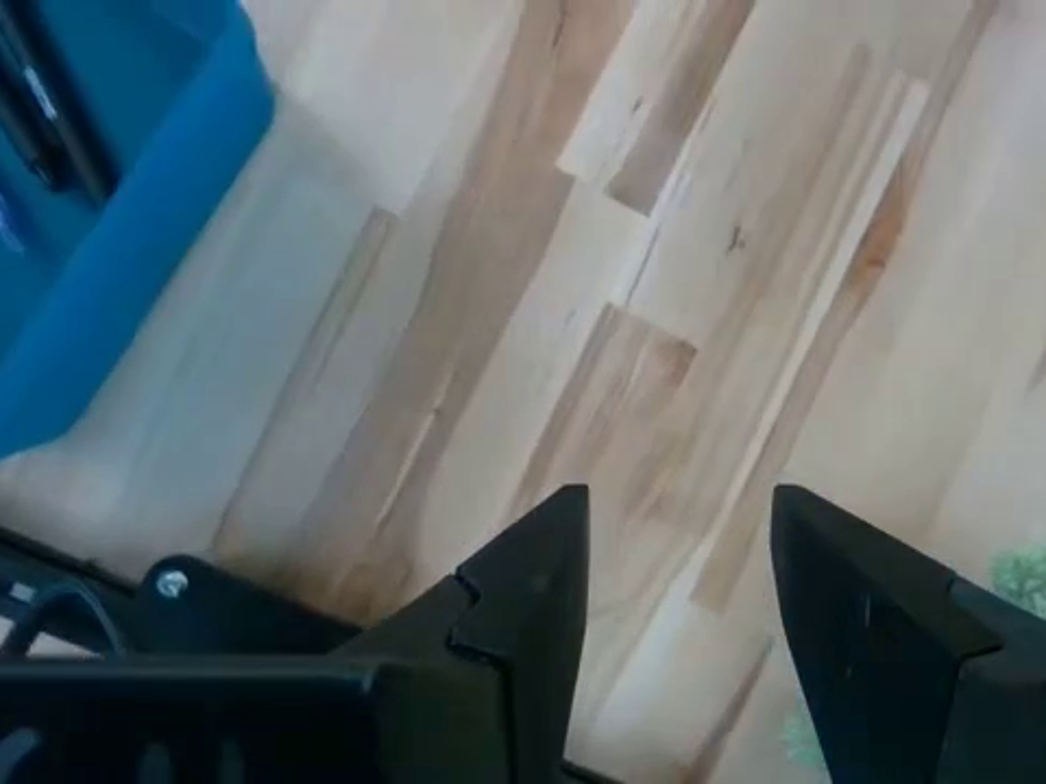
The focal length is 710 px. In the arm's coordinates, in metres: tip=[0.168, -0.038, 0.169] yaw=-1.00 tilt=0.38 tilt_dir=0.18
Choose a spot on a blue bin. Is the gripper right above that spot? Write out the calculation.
Blue bin: pixel (5, 373)
Where the gripper would land: (587, 445)
Error right in the image ≈ -0.175 m
Error up in the image ≈ 0.028 m
Image right, in the arm's axes = (cos(yaw), sin(yaw)) = (cos(-1.00), sin(-1.00)) = (0.540, -0.841)
Image up, in the arm's axes = (-sin(yaw), cos(yaw)) = (0.841, 0.540)
Move = error right × image right + error up × image up = -0.175 × (0.540, -0.841) + 0.028 × (0.841, 0.540) = (-0.071, 0.162) m
New position = tip + move = (0.168, -0.038) + (-0.071, 0.162) = (0.097, 0.124) m
Distance to move = √((-0.071)² + 0.162²) = 0.177 m
Lined up (within 0.02 m)? 0.177 ≥ 0.02, so no
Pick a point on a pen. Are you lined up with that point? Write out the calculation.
Pen: pixel (5, 101)
Where the gripper would land: (587, 445)
Error right in the image ≈ -0.214 m
Error up in the image ≈ 0.129 m
Image right, in the arm's axes = (cos(yaw), sin(yaw)) = (cos(-1.00), sin(-1.00)) = (0.540, -0.841)
Image up, in the arm's axes = (-sin(yaw), cos(yaw)) = (0.841, 0.540)
Move = error right × image right + error up × image up = -0.214 × (0.540, -0.841) + 0.129 × (0.841, 0.540) = (-0.007, 0.250) m
New position = tip + move = (0.168, -0.038) + (-0.007, 0.250) = (0.161, 0.212) m
Distance to move = √((-0.007)² + 0.250²) = 0.250 m
Lined up (within 0.02 m)? 0.250 ≥ 0.02, so no
